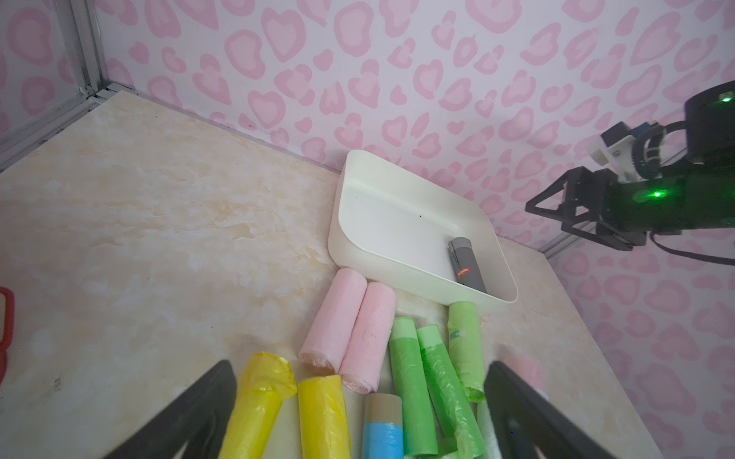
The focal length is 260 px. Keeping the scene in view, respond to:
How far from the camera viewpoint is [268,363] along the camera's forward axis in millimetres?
255

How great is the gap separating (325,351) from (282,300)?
10.2 centimetres

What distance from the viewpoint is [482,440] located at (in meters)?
0.307

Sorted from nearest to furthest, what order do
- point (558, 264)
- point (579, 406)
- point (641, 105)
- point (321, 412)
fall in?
1. point (321, 412)
2. point (579, 406)
3. point (641, 105)
4. point (558, 264)

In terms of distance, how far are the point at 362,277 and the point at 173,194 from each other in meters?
0.298

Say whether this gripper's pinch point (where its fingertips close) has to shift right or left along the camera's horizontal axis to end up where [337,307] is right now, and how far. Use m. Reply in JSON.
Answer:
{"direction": "left", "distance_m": 0.028}

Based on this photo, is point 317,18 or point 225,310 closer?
point 225,310

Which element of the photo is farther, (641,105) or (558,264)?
(558,264)

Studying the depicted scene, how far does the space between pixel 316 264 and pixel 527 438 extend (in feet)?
1.152

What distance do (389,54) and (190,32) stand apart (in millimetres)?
341

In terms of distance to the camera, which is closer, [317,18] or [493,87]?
[317,18]

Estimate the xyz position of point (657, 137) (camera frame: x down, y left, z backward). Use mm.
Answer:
(-94, -329, -282)

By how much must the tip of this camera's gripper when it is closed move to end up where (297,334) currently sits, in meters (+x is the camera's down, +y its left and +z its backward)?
(0.077, 0.080, -0.236)

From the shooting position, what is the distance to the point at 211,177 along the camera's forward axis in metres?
0.424

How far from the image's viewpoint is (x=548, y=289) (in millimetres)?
674

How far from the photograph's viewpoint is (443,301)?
1.480 feet

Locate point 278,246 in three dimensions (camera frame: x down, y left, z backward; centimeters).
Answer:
(2.5, 12.6, -39.9)

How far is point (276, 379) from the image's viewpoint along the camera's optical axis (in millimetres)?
250

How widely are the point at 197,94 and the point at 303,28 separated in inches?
9.50

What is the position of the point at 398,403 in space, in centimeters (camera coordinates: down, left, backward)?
(18.5, -4.4, -29.0)

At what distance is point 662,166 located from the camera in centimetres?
27.2

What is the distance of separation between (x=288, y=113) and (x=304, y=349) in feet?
1.410

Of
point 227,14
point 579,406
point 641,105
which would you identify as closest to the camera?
point 227,14

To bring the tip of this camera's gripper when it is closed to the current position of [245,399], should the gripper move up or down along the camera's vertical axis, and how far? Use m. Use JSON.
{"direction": "down", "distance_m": 0.094}

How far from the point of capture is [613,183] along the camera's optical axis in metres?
0.302

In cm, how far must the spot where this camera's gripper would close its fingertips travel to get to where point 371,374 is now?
22.6

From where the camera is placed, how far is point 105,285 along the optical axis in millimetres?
276
